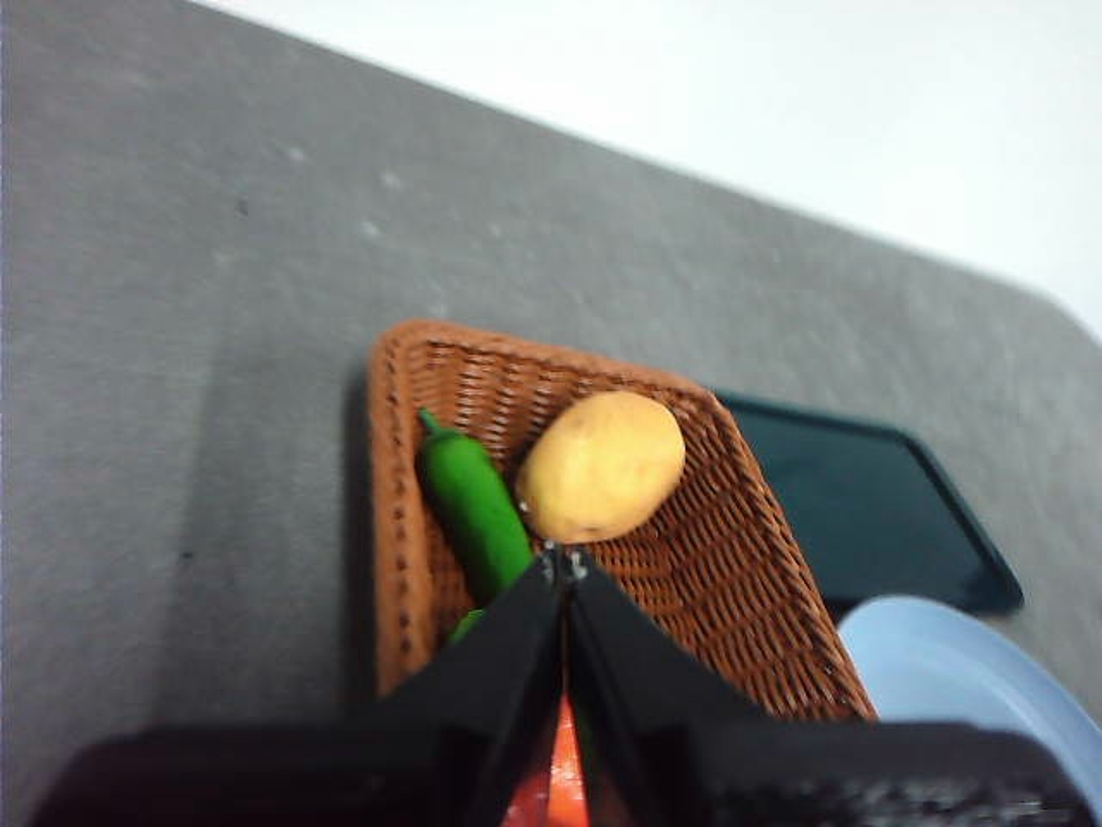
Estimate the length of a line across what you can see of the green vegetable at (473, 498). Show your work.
Actual span ≈ 3.3 cm
Edges: (436, 516), (504, 484)
Span in the image = √((504 − 436)² + (516 − 484)²) = 75 px
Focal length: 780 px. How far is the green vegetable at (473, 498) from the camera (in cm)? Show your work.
Distance from the camera = focal length × actual span / span in the image = 780 × 3.3 / 75 = 34.3 cm
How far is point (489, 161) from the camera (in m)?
0.646
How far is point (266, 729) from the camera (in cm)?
5.7
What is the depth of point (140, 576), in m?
0.288
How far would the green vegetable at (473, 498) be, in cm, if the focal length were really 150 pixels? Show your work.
Distance from the camera = focal length × actual span / span in the image = 150 × 3.3 / 75 = 6.6 cm
